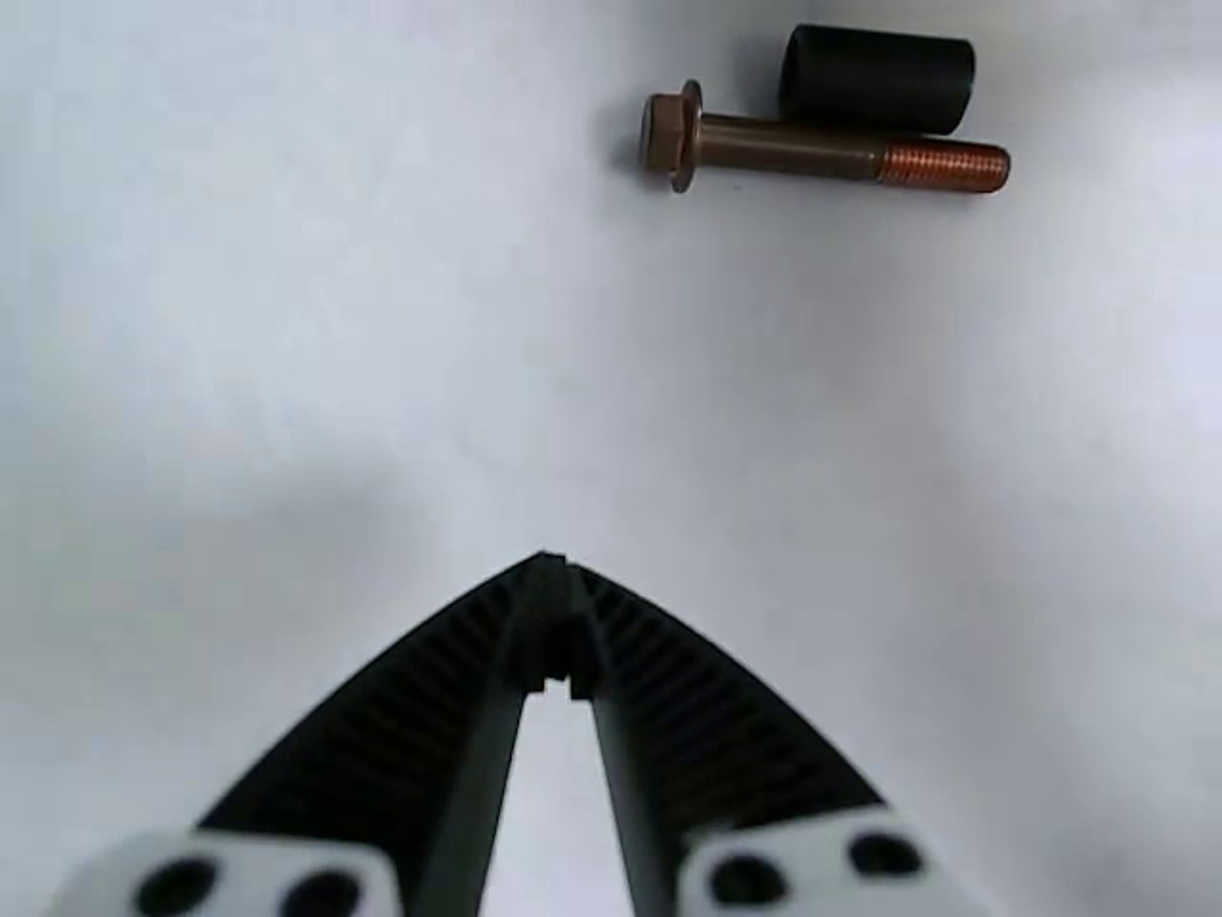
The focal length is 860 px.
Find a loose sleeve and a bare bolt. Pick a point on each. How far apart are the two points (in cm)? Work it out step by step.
Loose sleeve: at (877, 77), depth ≈ 16.4 cm
Bare bolt: at (823, 151), depth ≈ 16.7 cm
Difference across the image ≈ 1.6 cm
Depth difference = 16.7 − 16.4 = 0.3 cm
Straight-line distance = √(difference across the image² + depth difference²) = √(1.6² + 0.3²) = 1.6 cm
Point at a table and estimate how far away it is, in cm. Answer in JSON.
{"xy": [230, 289], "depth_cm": 16.8}
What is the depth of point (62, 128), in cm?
16.7
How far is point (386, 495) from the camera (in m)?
0.168
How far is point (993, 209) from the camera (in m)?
0.180
